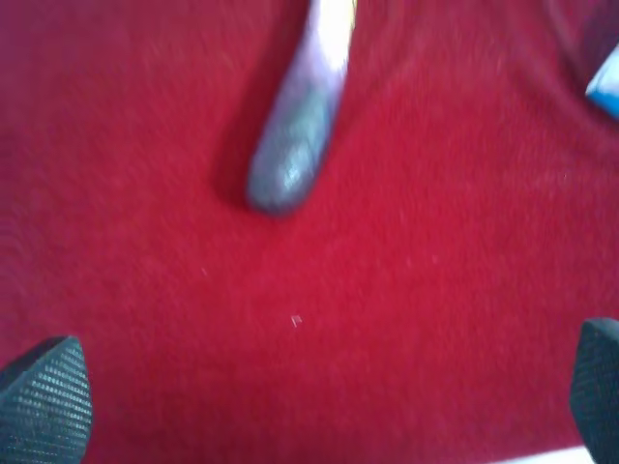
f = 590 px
Prompt: The point at (x=174, y=397) and the point at (x=218, y=246): distance (cm)? Just the number.
Response: 10

Prompt: How far away from the viewer does the point at (x=256, y=418) sit (cm)? Just the number.
Response: 39

Prompt: How far is the point at (x=256, y=418) from the point at (x=564, y=333) (cm)? Just the number.
Response: 22

Prompt: Please give distance of the point at (x=277, y=379) from the point at (x=218, y=141). Use cm. Just the number.
Response: 16

Prompt: how far away is the point at (x=218, y=246) from the camera in this shot
Use cm. Just the number.
Response: 39

Prompt: How far is the point at (x=218, y=141) from where the picture was taken (cm)? Just the number.
Response: 39

Prompt: Depth estimate for the point at (x=277, y=379), please. Use cm. Just the number.
Response: 39

Prompt: Could you estimate how far the point at (x=174, y=397) is from the camera (cm)? Just the number.
Response: 38

